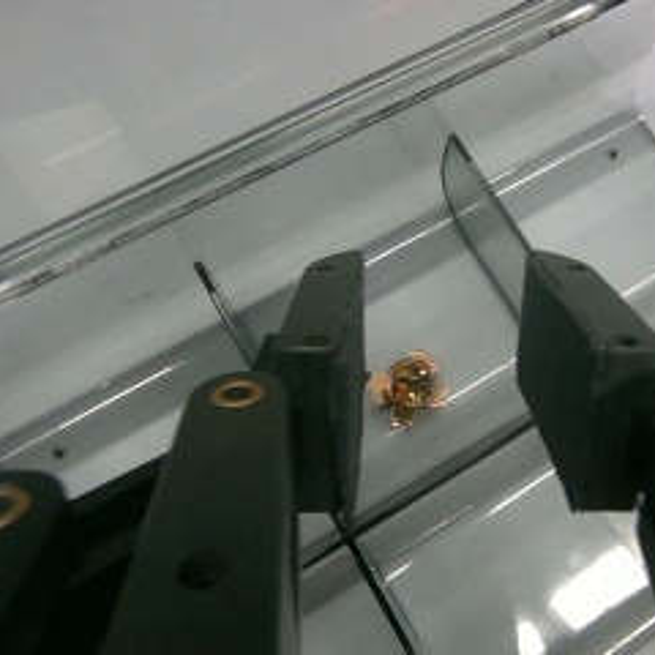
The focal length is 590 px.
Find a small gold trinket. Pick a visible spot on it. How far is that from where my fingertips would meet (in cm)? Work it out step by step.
Where the fingertips would meet: at (454, 338), depth ≈ 11.2 cm
Small gold trinket: at (408, 388), depth ≈ 13.4 cm
Forward = object depth − fingertip depth = 13.4 − 11.2 = 2.2 cm
Right of the fingertips ≈ -0.8 cm
Down from the fingertips ≈ 1.2 cm
Total distance = √(forward² + right² + down²) = √(2.2² + (-0.8)² + 1.2²) = 2.6 cm
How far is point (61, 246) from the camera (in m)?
0.095
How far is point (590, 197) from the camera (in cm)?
15.3
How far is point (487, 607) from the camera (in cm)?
12.7
